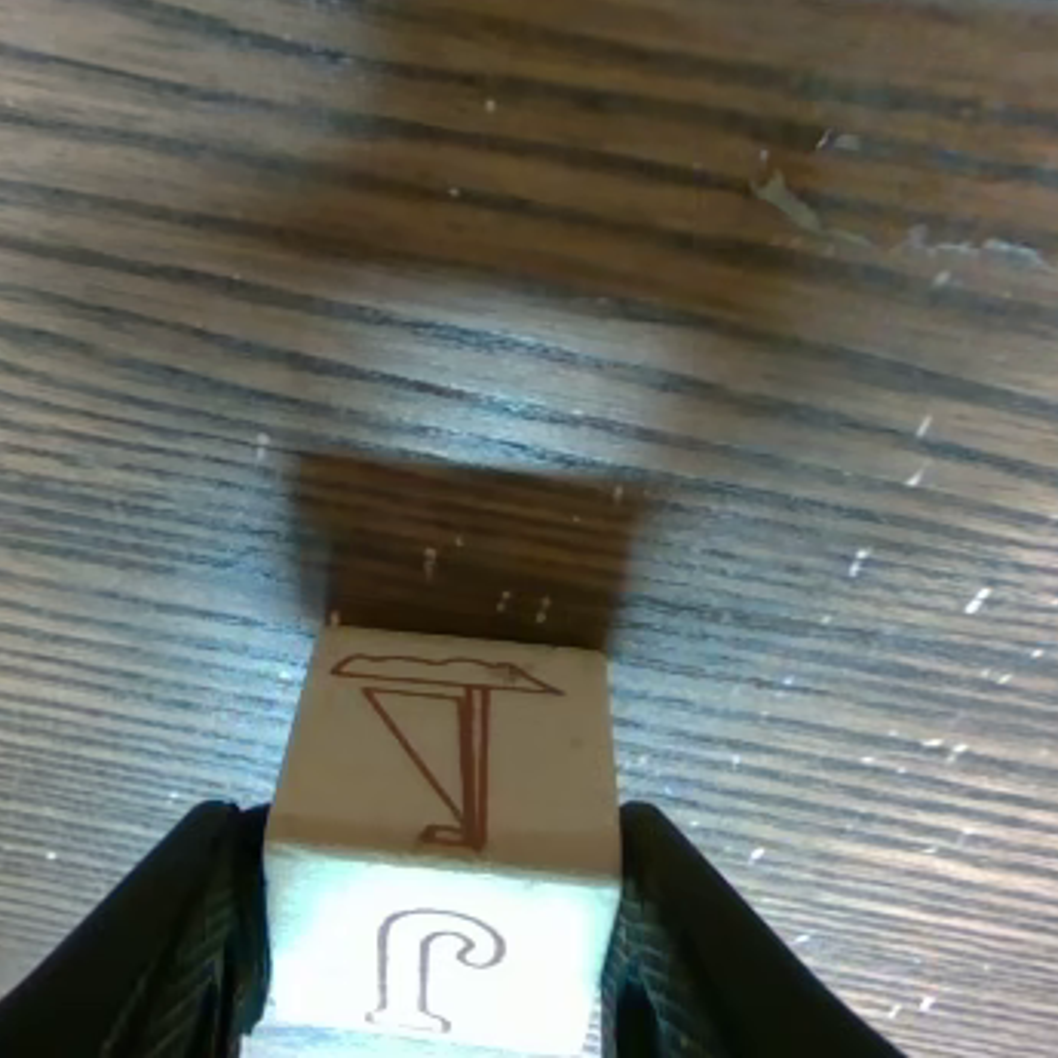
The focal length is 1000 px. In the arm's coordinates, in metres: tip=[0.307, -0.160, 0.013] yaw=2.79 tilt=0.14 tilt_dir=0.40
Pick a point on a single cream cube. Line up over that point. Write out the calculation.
Single cream cube: pixel (446, 759)
Going straight down, the gripper lands at: (392, 860)
Error right in the image ~ 0.005 m
Error up in the image ~ 0.012 m
Image right, in the arm's axes = (cos(yaw), sin(yaw)) = (cos(2.79), sin(2.79)) = (-0.939, 0.344)
Image up, in the arm's axes = (-sin(yaw), cos(yaw)) = (-0.344, -0.939)
Move = error right * image right + error up * image up = 0.005 * (-0.939, 0.344) + 0.012 * (-0.344, -0.939) = (-0.009, -0.010) m
Goal = tip + move = (0.307, -0.160) + (-0.009, -0.010) = (0.298, -0.170) m
Distance to move = sqrt((-0.009)**2 + (-0.010)**2) = 0.013 m
Lined up to begin with (within 0.02 m)? 0.013 < 0.02, so yes
